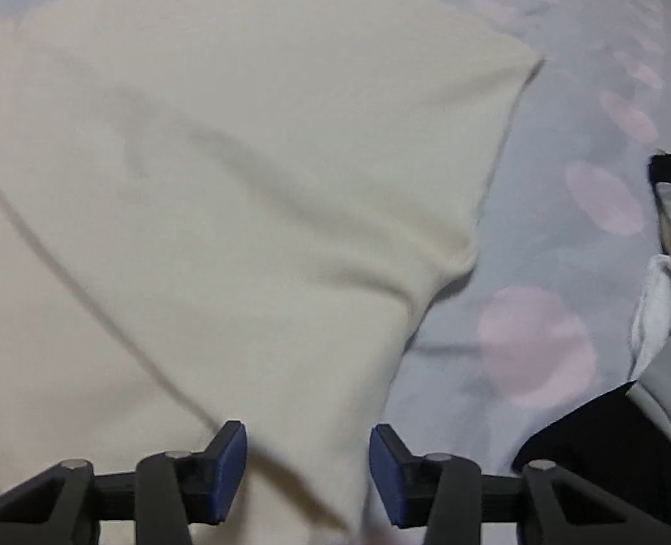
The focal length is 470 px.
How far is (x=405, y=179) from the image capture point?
27.1 centimetres

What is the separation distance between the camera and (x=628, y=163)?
336 mm

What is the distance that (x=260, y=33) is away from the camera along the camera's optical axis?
337mm

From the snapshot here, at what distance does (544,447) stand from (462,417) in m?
0.043

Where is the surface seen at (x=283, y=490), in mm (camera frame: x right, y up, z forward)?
(-20, -85, 174)

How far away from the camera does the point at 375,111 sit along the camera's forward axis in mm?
301

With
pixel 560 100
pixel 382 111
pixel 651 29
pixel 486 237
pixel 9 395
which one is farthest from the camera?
pixel 651 29

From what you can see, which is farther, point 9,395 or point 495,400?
point 495,400

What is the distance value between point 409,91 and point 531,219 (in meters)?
0.124

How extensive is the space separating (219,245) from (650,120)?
0.432 meters

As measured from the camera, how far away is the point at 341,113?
0.967 ft

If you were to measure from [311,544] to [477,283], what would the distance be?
0.152 m

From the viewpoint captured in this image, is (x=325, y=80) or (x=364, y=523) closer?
(x=364, y=523)

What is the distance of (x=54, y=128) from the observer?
0.256m

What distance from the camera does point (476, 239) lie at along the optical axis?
0.256 m

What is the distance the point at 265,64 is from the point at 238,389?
23.1 centimetres

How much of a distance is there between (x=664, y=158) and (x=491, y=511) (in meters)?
0.385

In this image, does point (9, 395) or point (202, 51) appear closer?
point (9, 395)

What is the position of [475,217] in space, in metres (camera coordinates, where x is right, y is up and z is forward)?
(0.079, 0.033, 0.264)

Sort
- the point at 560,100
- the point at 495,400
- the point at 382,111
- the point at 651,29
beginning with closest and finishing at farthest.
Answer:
the point at 495,400 < the point at 382,111 < the point at 560,100 < the point at 651,29

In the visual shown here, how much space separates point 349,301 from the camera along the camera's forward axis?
22.0cm

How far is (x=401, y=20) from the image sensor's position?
38.1 cm

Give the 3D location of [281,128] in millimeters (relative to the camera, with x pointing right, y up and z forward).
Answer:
(-31, 87, 278)
